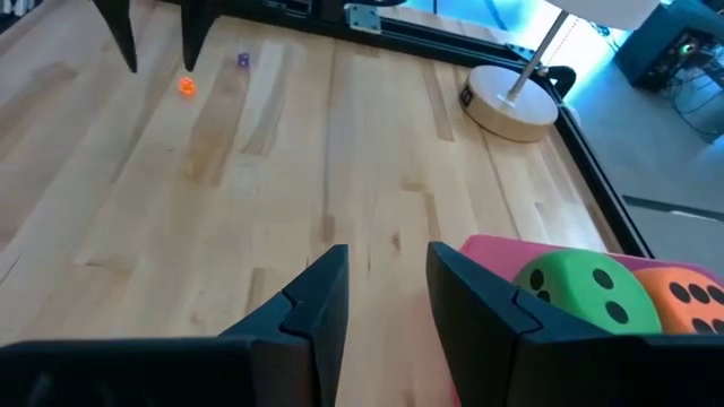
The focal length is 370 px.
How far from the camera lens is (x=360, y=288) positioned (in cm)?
31.5

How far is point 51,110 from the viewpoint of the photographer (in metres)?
0.36

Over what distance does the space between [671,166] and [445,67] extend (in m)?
2.48

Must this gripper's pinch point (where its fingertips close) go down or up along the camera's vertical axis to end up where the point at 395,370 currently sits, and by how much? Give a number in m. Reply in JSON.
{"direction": "down", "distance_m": 0.109}

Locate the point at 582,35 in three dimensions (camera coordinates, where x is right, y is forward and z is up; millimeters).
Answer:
(2109, 3468, 1577)

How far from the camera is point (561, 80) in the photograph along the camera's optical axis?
2.066ft

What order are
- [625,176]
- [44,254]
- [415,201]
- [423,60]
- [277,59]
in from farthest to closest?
[625,176] → [423,60] → [277,59] → [415,201] → [44,254]

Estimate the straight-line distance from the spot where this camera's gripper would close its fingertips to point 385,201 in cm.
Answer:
27.8

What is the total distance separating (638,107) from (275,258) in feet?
10.95

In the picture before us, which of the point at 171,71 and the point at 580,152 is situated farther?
the point at 580,152

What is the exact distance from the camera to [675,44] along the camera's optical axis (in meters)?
2.75

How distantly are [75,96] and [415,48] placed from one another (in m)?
0.46

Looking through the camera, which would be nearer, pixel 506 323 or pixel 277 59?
pixel 506 323

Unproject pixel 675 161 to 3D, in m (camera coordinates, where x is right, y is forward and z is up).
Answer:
(2.043, 2.361, 0.263)

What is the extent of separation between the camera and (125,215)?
1.008 feet

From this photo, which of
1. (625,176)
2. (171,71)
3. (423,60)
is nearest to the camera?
(171,71)

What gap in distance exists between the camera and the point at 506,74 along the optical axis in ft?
1.85

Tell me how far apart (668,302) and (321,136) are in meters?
0.35

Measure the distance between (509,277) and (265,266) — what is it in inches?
8.47

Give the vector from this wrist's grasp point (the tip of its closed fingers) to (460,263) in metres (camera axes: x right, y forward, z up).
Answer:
(0.014, -0.020, 0.003)

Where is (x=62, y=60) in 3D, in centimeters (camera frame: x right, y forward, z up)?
(-33.0, 40.6, 15.7)

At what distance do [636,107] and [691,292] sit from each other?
3.14 meters

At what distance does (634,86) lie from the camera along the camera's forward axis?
298.0 cm

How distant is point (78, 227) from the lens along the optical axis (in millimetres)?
292

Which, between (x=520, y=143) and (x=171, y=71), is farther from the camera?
(x=520, y=143)

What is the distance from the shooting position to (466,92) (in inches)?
20.83

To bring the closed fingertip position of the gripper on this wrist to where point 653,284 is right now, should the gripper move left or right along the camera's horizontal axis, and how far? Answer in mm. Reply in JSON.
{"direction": "right", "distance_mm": 221}
